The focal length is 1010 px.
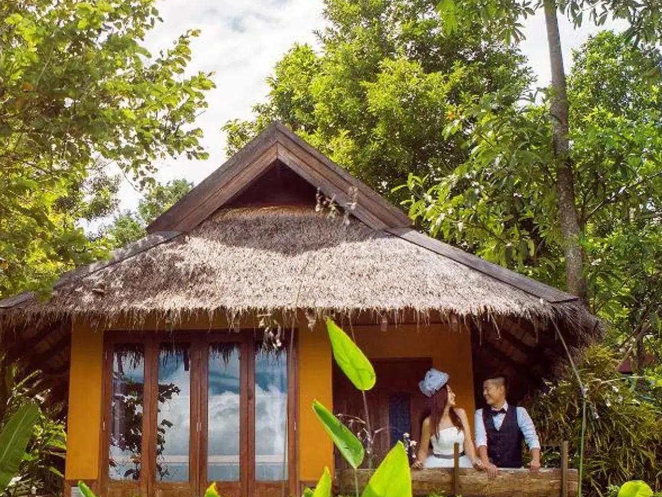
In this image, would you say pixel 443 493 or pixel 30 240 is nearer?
pixel 443 493

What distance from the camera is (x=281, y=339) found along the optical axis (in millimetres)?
8313

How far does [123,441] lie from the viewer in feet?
27.3

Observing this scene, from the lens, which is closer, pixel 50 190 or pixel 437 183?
pixel 50 190

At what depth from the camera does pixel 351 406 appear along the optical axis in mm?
9826

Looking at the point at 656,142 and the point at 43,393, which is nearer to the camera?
the point at 43,393

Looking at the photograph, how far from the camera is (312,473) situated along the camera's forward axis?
321 inches

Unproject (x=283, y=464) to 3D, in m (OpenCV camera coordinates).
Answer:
(-0.40, 1.75, 8.24)

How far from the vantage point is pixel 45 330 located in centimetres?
868

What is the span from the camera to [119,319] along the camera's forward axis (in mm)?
8014

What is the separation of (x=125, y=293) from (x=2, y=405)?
1.35m

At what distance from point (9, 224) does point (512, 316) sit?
4.05 m

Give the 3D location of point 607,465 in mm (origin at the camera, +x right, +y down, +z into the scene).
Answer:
(2194, 1761, 8761)

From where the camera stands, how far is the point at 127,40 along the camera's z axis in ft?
25.4

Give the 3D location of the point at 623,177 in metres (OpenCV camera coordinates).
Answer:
(3.51, -0.86, 13.34)

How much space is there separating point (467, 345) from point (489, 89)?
9.27 m

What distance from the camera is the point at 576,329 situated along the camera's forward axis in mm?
8531

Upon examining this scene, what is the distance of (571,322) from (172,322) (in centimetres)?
312

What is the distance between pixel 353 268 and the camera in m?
8.67

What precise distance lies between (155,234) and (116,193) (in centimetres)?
1092

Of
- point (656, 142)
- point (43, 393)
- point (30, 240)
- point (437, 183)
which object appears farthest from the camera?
point (437, 183)

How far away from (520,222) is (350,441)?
47.7 feet

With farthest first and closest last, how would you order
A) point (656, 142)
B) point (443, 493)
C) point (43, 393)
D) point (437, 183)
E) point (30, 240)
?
1. point (437, 183)
2. point (656, 142)
3. point (43, 393)
4. point (30, 240)
5. point (443, 493)
